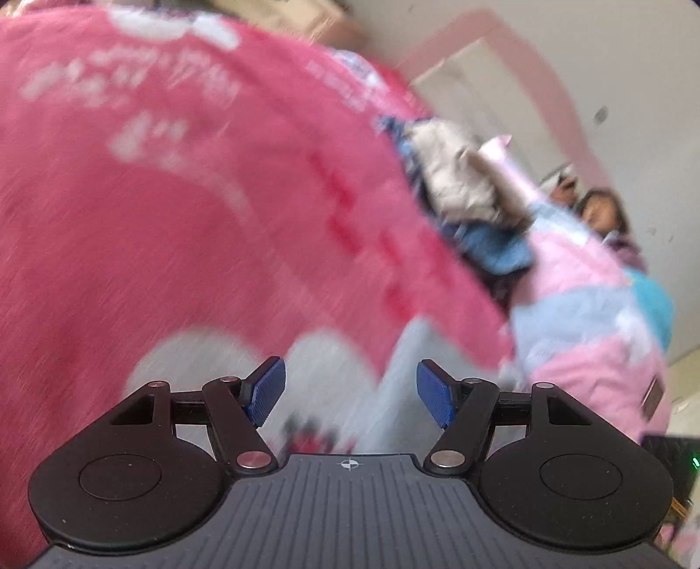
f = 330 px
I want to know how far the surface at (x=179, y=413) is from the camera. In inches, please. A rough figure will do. 3
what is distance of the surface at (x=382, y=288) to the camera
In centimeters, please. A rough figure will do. 31
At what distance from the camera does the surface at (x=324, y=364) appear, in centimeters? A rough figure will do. 20
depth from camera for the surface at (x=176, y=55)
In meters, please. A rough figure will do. 0.22
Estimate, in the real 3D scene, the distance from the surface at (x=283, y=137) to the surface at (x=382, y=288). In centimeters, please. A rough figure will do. 18
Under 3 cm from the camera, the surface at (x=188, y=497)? no
